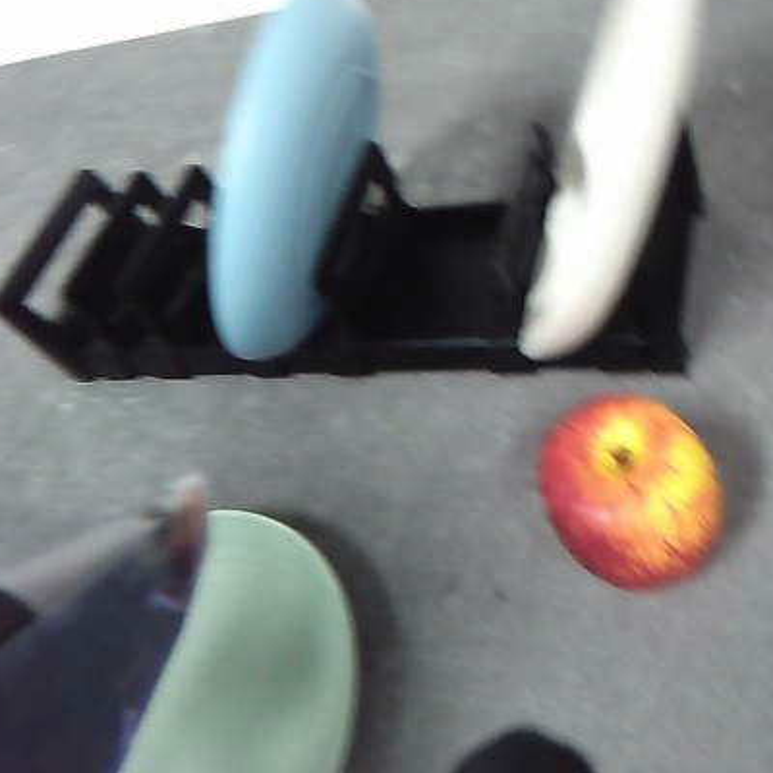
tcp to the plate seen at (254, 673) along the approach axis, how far Approximately 20.2 centimeters.
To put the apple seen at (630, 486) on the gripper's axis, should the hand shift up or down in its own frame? Go down.
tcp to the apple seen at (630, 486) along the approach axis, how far Approximately 16.8 centimeters.
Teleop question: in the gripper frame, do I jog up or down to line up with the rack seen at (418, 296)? It's down.
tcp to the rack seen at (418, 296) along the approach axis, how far Approximately 36.9 centimeters.
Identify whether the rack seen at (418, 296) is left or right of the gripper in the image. Confirmed: left.
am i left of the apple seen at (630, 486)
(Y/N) Y
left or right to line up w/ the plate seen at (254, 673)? Left!
